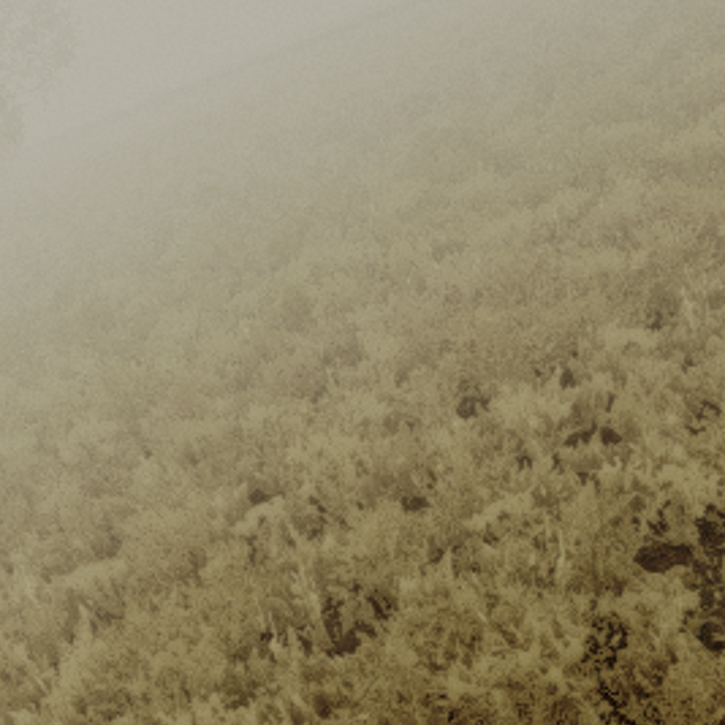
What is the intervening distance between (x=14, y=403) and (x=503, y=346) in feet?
20.2

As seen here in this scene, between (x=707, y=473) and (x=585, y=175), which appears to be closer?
(x=707, y=473)

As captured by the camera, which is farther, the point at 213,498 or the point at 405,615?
the point at 213,498

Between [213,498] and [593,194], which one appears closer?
[213,498]

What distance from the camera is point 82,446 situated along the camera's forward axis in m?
7.91

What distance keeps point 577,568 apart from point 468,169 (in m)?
8.74

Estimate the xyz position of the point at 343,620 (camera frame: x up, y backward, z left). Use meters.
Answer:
(-1.59, -5.24, 0.13)

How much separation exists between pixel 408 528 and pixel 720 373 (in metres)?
2.30

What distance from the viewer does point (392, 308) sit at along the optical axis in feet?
29.8

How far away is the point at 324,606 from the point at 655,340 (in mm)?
2944

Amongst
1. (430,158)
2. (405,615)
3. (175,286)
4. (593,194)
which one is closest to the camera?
(405,615)

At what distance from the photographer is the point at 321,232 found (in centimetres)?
1240

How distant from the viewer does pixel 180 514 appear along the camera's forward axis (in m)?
5.83

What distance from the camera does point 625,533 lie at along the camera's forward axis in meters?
5.07

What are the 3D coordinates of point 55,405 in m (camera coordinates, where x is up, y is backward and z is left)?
(-0.47, -9.12, 3.37)

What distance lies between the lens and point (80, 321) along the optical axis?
11432mm

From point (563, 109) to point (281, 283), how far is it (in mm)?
5304

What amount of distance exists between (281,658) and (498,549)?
137 centimetres

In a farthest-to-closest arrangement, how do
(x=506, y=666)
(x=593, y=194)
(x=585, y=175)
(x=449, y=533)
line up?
1. (x=585, y=175)
2. (x=593, y=194)
3. (x=449, y=533)
4. (x=506, y=666)

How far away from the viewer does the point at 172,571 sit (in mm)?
5578

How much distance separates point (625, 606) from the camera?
170 inches

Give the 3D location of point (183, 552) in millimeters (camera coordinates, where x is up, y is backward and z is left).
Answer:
(-1291, -5655, 1216)

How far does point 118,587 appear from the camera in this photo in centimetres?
598
